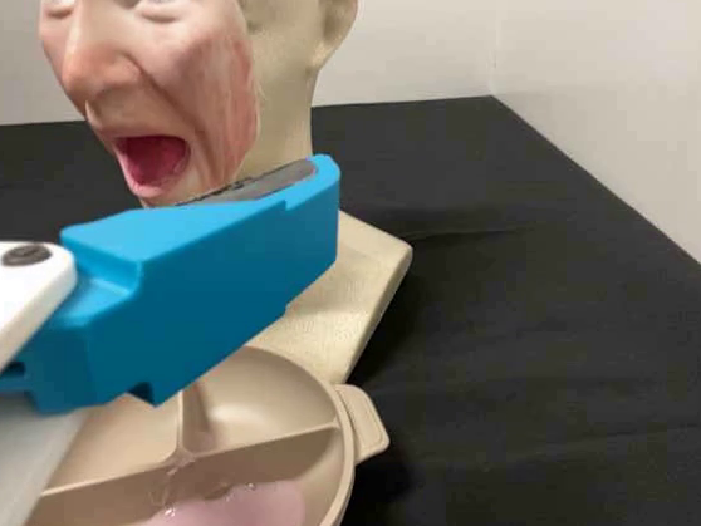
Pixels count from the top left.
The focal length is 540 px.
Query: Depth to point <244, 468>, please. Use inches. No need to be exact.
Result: 11 in
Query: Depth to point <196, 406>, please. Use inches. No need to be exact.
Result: 13 in
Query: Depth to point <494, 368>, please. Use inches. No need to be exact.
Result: 15 in
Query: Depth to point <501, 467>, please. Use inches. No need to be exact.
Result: 12 in
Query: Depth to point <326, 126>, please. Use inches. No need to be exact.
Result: 34 in
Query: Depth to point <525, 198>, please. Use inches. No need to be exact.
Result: 24 in
